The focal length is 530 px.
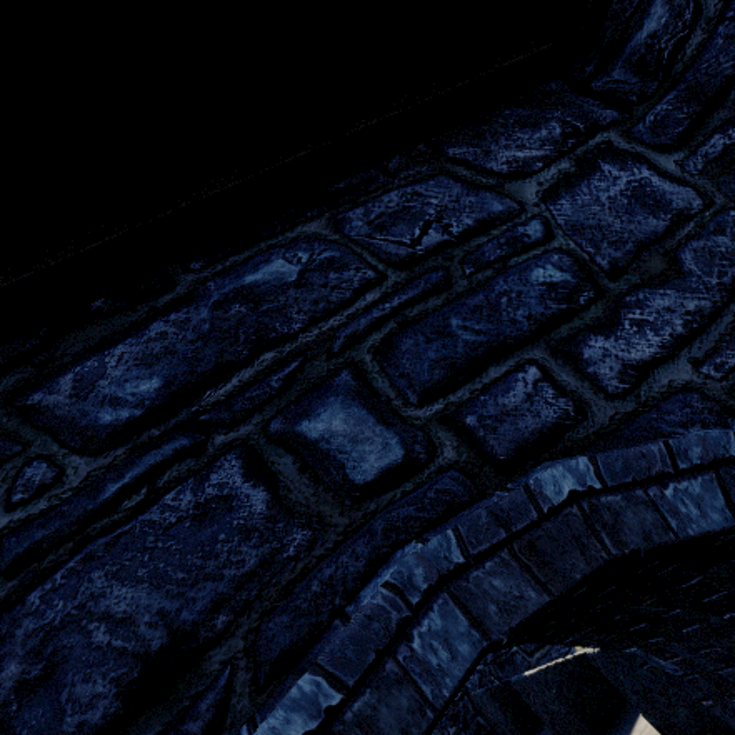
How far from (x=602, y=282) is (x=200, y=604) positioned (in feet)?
6.06

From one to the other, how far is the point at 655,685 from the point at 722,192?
4.37m

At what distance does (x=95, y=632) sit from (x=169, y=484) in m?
0.41

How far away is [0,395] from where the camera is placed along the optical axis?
1733 millimetres

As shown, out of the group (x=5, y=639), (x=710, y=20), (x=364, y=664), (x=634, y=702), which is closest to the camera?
(x=364, y=664)

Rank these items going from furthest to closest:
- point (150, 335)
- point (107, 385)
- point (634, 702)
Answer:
point (634, 702), point (150, 335), point (107, 385)

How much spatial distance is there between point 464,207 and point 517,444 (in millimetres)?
1175

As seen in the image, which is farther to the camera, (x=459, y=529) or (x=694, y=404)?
(x=694, y=404)

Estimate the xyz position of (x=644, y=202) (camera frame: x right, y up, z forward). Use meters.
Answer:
(1.29, 0.77, 2.46)

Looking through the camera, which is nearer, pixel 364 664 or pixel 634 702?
pixel 364 664

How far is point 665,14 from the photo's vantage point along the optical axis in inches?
111

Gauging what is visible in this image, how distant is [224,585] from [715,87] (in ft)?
10.8

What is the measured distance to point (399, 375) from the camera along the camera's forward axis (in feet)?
6.05

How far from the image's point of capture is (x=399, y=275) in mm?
2119

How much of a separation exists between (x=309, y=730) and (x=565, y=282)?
1.75 metres

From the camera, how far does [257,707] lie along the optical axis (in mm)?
1284

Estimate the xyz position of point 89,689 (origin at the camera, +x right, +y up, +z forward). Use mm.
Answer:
(-666, -769, 1291)

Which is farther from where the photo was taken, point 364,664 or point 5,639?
point 5,639

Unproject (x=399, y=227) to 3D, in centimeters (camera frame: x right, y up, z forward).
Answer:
(14, 60, 228)

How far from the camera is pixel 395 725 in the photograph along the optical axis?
1.20m

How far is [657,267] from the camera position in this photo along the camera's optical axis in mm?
2219

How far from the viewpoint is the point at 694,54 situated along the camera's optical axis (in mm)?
2793

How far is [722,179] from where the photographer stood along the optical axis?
8.52ft
